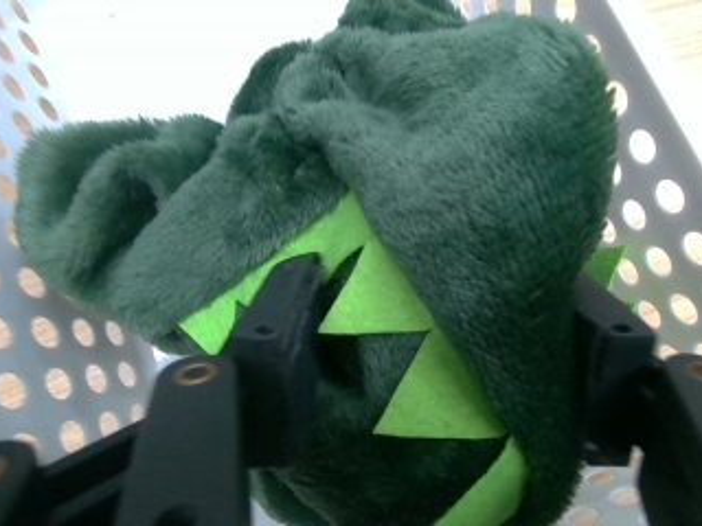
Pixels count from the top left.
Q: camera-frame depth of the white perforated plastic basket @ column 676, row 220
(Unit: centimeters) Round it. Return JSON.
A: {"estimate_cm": 11}
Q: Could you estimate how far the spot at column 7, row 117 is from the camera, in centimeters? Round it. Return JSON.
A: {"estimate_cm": 15}
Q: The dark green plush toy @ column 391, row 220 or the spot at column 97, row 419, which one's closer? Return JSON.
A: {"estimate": "dark green plush toy @ column 391, row 220"}
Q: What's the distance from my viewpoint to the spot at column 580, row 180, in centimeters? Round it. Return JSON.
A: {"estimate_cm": 7}
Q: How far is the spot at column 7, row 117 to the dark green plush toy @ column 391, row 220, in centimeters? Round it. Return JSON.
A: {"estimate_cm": 14}
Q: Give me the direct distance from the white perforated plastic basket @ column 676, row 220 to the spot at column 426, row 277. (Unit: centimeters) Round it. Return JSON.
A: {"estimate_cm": 8}
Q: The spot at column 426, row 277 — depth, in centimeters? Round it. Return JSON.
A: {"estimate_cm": 7}
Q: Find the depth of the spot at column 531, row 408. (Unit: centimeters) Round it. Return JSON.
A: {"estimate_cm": 7}
